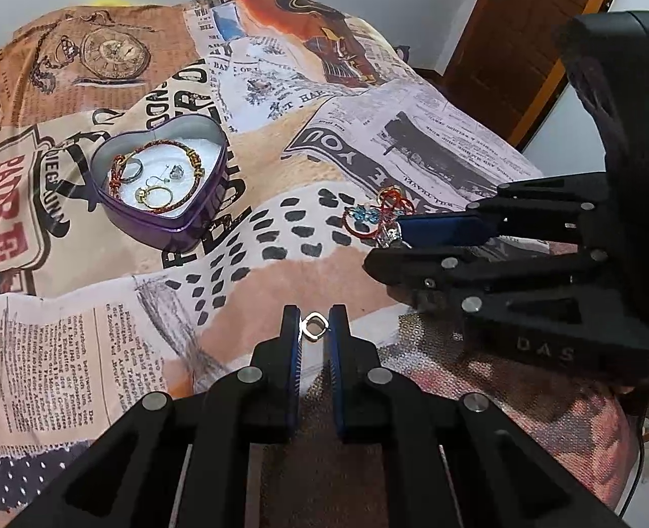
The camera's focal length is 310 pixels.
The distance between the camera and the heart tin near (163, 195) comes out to 18 cm.
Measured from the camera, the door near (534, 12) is 101 cm away.
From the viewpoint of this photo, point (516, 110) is 143 cm away.
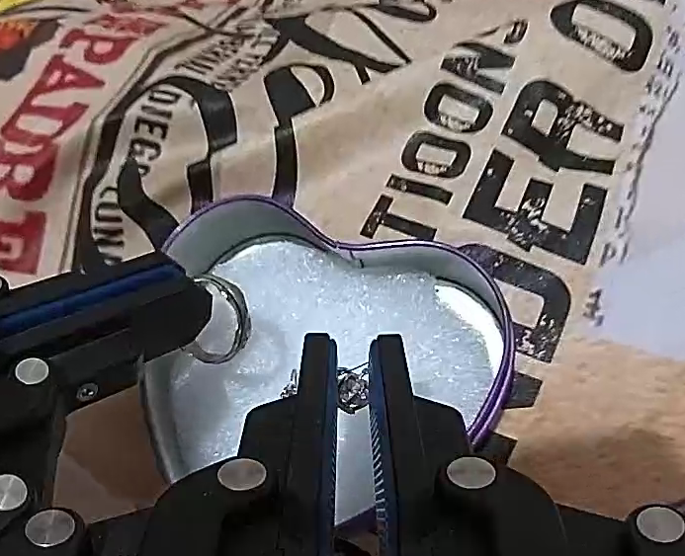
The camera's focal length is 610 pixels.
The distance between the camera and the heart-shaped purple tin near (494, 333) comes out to 15 cm.
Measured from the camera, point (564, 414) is 16 cm away.
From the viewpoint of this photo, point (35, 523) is 7 cm away.
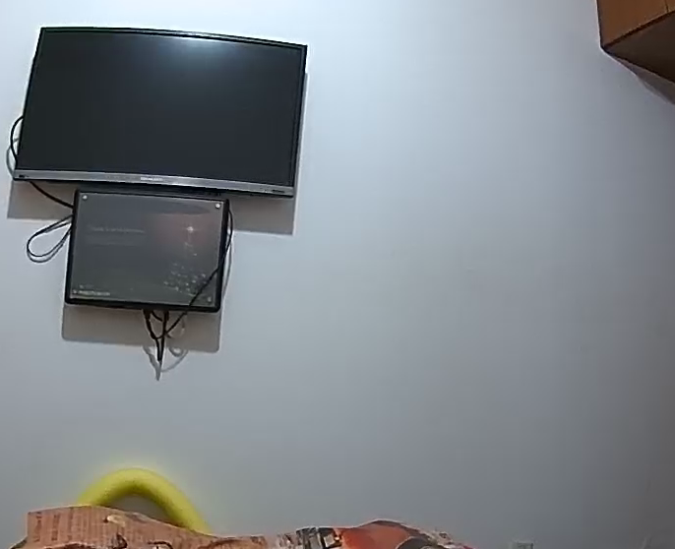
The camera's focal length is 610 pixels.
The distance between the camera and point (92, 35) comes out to 145 cm.
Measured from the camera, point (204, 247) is 149 cm away.
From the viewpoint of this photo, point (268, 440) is 157 cm away.
